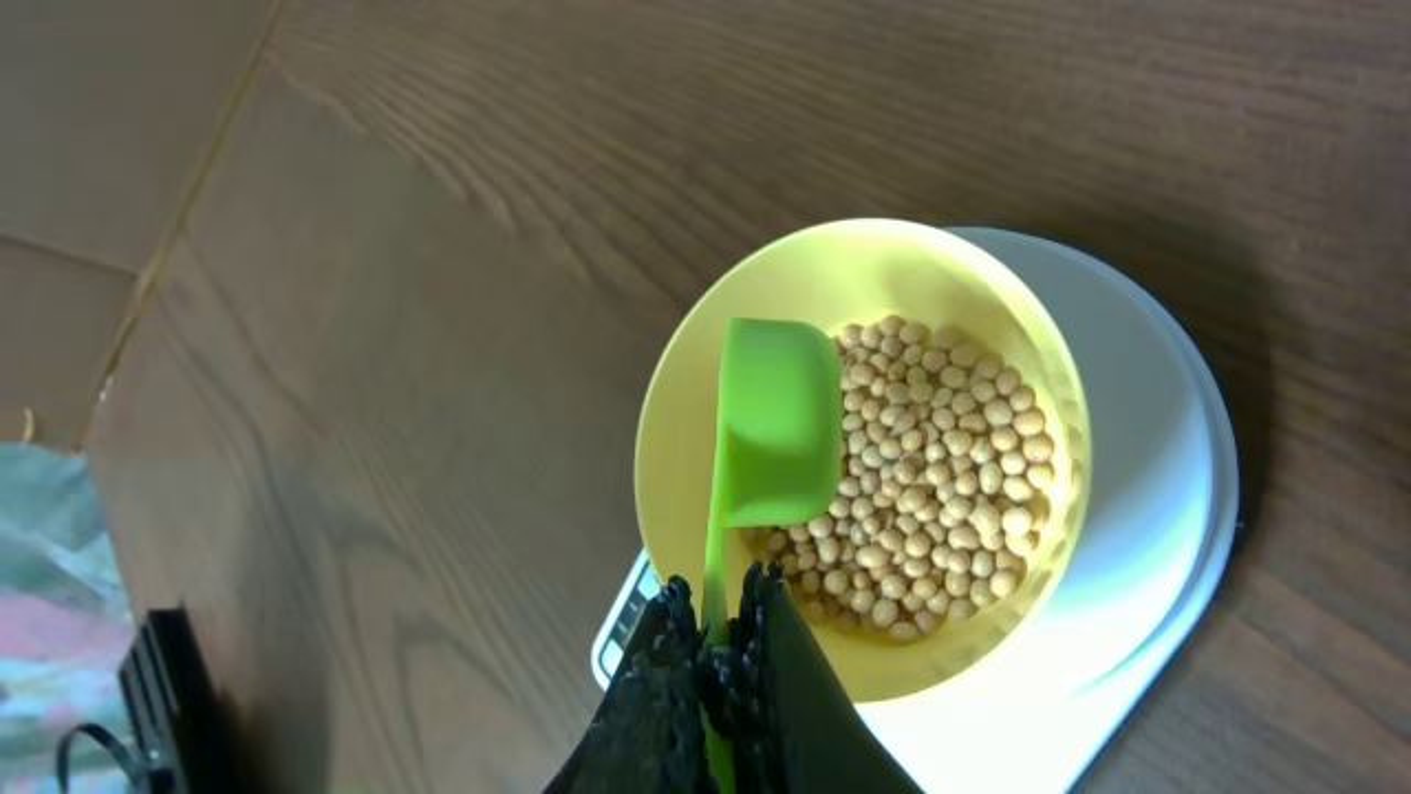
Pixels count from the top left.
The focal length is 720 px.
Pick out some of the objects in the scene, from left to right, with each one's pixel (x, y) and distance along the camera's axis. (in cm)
yellow bowl: [830, 276]; 20.1 cm
white kitchen scale: [1151, 552]; 17.1 cm

